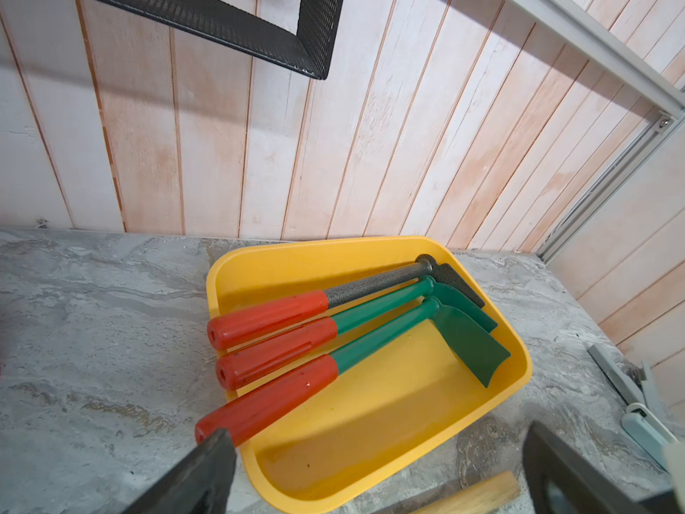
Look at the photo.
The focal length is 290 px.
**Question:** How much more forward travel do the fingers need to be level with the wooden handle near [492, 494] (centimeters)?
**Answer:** 10.9 centimeters

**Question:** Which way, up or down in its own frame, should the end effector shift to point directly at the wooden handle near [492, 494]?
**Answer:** down

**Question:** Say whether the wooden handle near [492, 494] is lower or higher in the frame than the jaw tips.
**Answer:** lower

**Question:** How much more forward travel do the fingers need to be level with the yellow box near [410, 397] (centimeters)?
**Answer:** 18.8 centimeters

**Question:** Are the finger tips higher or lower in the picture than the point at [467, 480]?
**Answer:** higher

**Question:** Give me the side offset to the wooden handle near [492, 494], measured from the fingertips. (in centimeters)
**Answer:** 11.7 centimeters to the right

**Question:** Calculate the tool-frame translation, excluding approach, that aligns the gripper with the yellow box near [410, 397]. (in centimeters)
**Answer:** 3.9 centimeters to the right, 20.0 centimeters down

